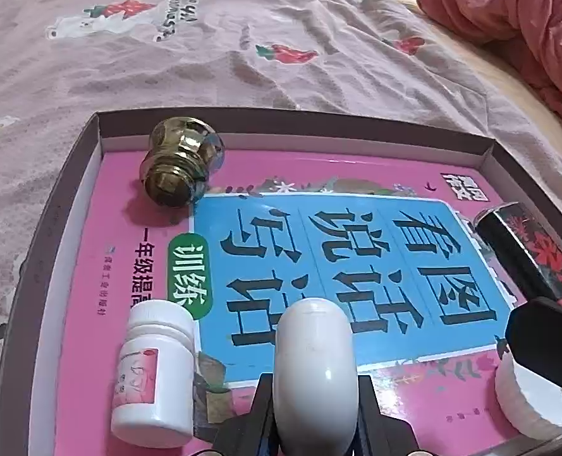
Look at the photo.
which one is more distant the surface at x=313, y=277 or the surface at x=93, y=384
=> the surface at x=313, y=277
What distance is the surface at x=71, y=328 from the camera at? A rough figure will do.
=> approx. 6 inches
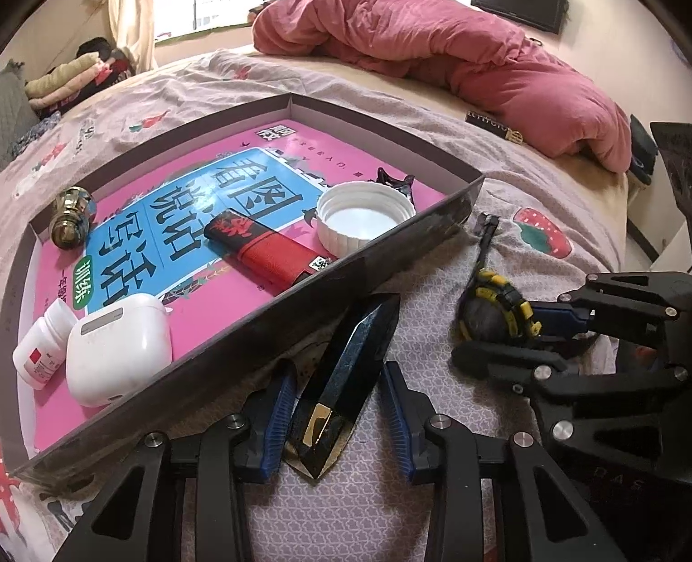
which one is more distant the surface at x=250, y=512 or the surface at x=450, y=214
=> the surface at x=450, y=214
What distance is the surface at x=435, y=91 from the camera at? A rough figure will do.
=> approx. 20 inches
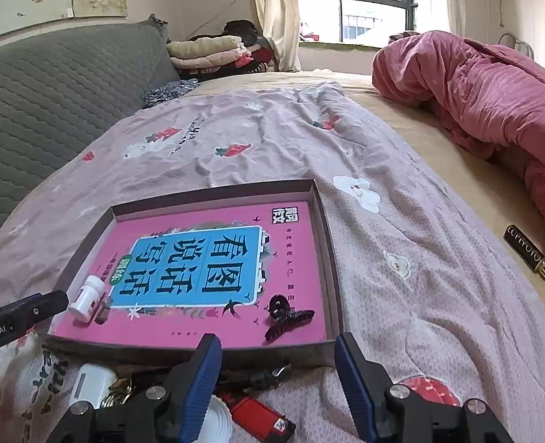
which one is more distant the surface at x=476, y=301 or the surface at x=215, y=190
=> the surface at x=215, y=190
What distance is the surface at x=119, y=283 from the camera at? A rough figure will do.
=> approx. 11 inches
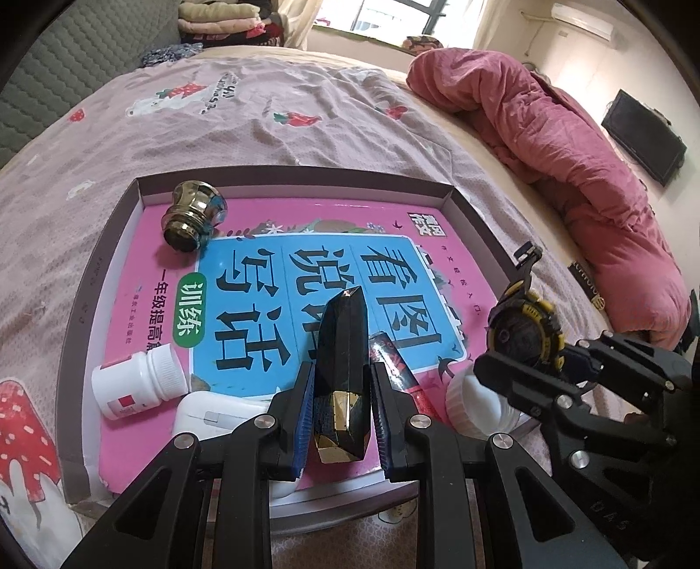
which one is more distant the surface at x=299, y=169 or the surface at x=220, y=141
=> the surface at x=220, y=141
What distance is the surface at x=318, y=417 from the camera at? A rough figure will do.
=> approx. 4 inches
